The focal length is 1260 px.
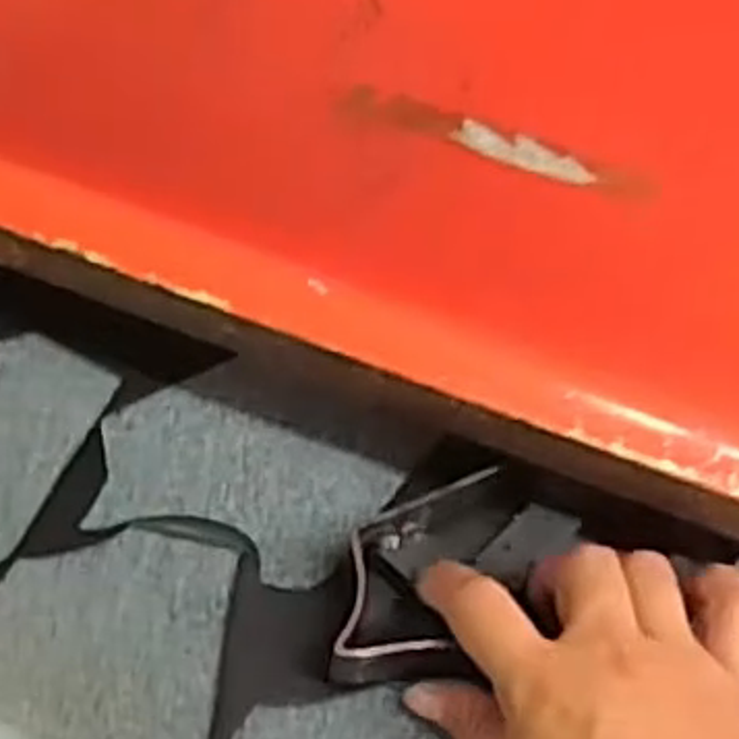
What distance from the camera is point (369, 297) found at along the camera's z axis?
458 millimetres

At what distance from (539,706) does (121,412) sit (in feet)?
0.676

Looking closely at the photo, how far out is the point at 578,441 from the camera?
0.444m

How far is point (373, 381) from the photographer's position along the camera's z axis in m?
0.453

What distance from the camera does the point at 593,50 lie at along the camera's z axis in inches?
14.15

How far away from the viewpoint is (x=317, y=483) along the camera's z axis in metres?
0.496

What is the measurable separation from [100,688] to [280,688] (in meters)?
0.065

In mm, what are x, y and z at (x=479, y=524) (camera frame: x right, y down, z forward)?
(41, 60, 482)

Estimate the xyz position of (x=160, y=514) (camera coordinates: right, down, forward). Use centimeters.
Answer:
(-8.0, 5.6, 47.6)

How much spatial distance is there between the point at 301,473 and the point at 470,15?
19.9cm

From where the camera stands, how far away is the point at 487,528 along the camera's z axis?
0.480m

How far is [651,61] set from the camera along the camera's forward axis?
356 millimetres

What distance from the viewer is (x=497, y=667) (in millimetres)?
403

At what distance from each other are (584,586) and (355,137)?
16.3 cm

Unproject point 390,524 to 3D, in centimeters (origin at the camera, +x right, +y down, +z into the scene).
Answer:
(0.7, 5.8, 46.3)

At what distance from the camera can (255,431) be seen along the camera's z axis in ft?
1.659
